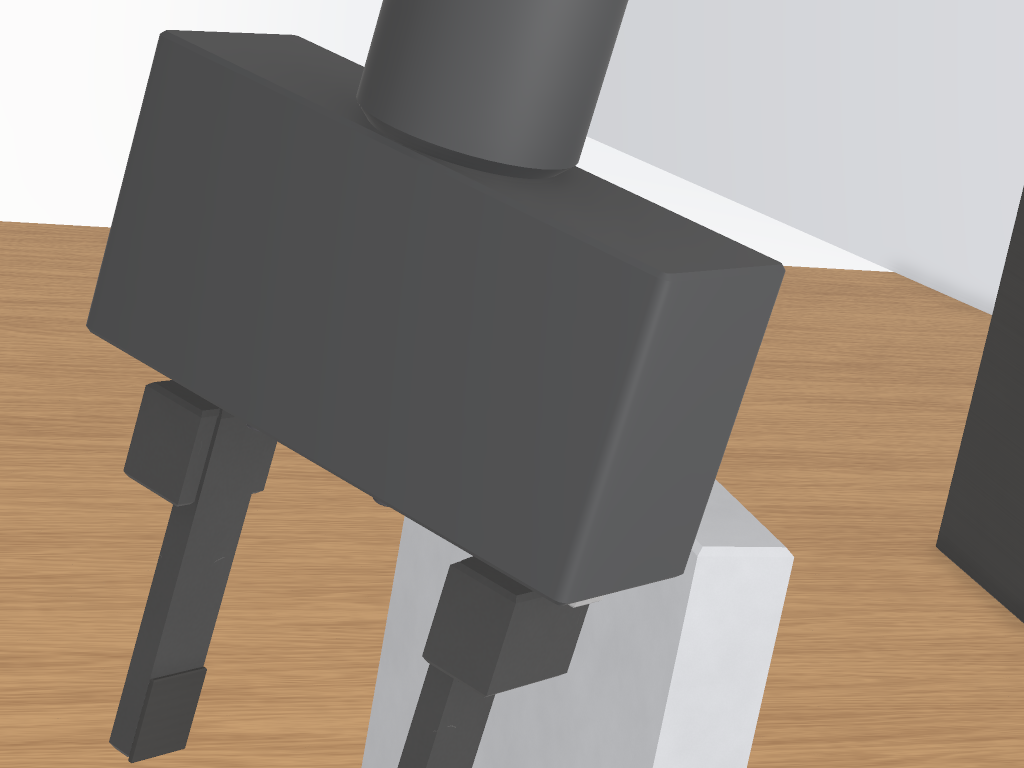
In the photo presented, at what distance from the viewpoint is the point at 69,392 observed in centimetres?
385.1

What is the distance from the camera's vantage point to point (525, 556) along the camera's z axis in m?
0.47

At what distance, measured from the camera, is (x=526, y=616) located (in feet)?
1.60

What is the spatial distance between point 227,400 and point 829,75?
4.91 m

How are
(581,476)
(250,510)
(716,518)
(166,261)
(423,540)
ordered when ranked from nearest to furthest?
(581,476)
(166,261)
(716,518)
(423,540)
(250,510)

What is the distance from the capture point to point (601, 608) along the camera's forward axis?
1523 mm

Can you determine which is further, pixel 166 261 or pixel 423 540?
pixel 423 540

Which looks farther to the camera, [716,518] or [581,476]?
[716,518]

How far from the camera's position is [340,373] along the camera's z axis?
1.618ft

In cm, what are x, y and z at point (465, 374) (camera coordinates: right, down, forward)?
(-0.8, -0.2, 47.5)

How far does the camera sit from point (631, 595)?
148.6 cm

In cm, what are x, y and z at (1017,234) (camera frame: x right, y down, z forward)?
(70.7, -20.9, 368.7)

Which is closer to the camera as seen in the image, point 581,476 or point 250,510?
point 581,476

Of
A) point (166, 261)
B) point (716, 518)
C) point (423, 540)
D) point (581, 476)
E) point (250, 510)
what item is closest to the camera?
point (581, 476)

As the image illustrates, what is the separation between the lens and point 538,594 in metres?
0.49

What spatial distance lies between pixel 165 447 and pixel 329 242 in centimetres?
6.7

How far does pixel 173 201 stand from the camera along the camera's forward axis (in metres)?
0.52

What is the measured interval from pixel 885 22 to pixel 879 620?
1.95 meters

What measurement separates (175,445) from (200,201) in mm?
52

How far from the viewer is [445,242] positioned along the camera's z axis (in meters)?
0.48

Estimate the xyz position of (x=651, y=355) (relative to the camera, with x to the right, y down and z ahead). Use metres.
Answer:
(0.024, -0.005, 0.455)

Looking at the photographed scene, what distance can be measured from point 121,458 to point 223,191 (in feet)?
10.44

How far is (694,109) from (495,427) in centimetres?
519.3
